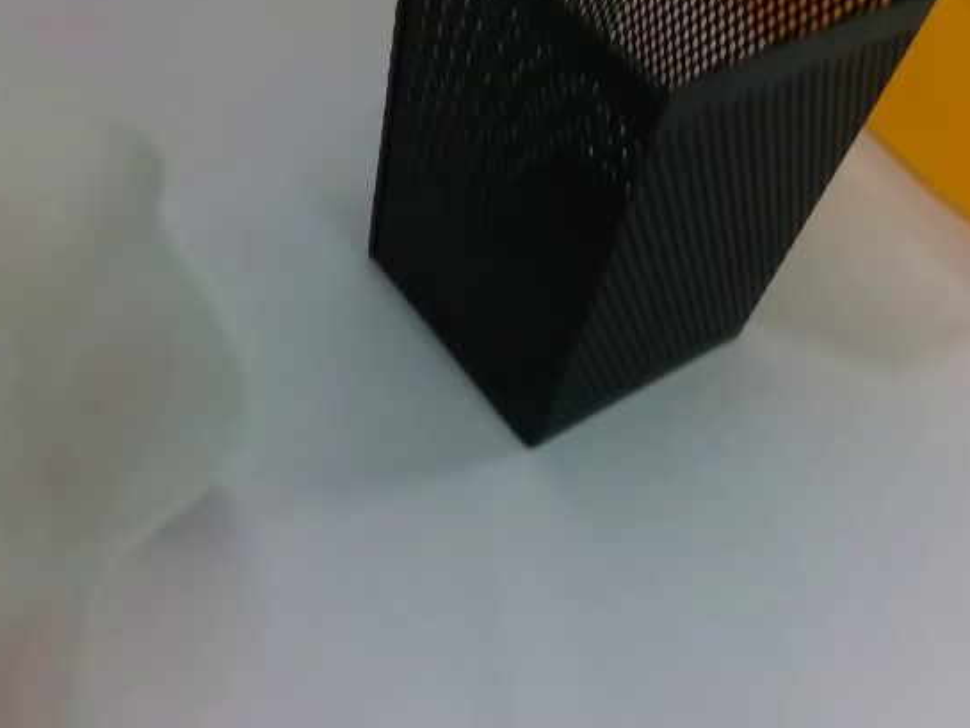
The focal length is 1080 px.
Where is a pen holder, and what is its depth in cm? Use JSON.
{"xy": [625, 141], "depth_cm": 18.1}
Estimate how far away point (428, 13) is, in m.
0.212
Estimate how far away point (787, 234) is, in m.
0.247
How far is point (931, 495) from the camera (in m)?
0.261
